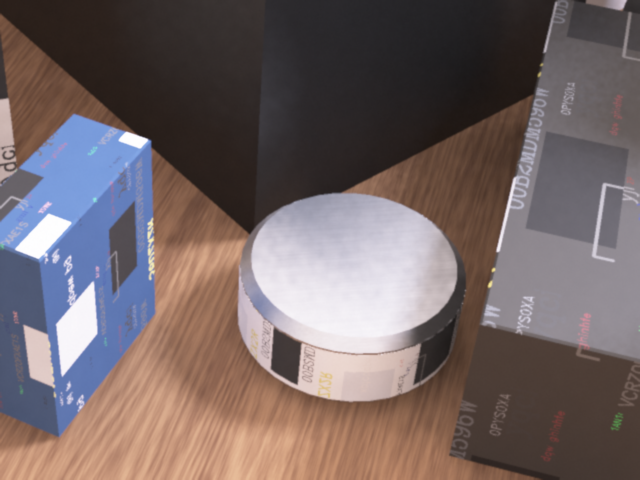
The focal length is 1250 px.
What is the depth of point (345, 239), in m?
0.472
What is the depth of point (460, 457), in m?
0.443
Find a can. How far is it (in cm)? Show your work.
Pixel: (350, 297)
Endpoints: (239, 285), (461, 310)
Apparent size = sqrt((461 - 239)^2 + (310 - 285)^2) = 223 px
Real size ≈ 8.2 cm
Distance from the camera = focal length * real size / apparent size = 1250 * 8.2 / 223 = 46.0 cm
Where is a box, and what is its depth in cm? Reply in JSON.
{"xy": [73, 269], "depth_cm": 40.3}
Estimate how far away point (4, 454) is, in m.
0.431
